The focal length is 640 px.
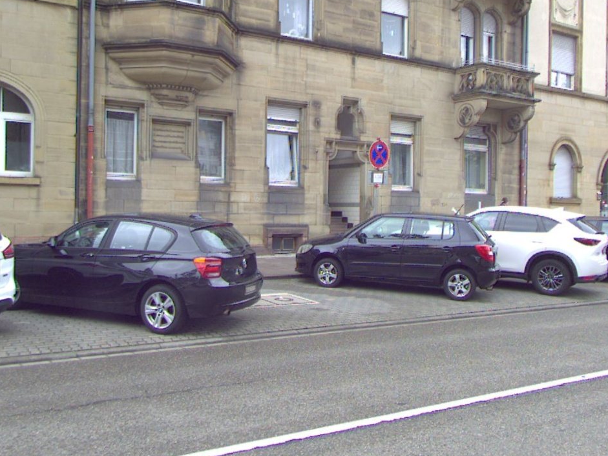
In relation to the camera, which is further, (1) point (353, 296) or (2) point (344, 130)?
(2) point (344, 130)

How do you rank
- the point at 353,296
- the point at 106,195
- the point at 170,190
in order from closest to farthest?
the point at 353,296
the point at 106,195
the point at 170,190

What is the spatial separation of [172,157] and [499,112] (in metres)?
11.8

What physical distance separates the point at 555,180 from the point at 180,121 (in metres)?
14.9

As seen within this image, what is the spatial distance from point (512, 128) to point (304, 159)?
811 centimetres

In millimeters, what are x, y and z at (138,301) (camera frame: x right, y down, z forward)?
(-2107, 902, 7977)

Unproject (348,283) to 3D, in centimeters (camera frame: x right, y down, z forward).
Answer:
(84, 103, 1241)

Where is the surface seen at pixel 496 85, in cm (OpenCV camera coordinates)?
(582, -418, 1984)

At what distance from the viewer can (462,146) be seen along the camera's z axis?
854 inches

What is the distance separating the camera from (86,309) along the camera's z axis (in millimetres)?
8790

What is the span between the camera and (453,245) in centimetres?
1176

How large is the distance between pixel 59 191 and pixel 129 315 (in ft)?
18.5

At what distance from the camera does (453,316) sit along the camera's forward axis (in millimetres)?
10004

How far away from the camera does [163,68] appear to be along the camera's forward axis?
1363 centimetres

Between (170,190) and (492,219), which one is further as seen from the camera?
(170,190)

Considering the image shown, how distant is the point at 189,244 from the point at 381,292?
4.80 metres

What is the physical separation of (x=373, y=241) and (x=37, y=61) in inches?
305

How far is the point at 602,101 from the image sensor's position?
81.7ft

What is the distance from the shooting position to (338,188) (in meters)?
19.2

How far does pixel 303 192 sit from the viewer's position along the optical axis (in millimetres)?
16927

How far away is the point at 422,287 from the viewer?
1249cm

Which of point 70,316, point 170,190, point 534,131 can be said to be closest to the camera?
point 70,316

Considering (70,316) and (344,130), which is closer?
(70,316)
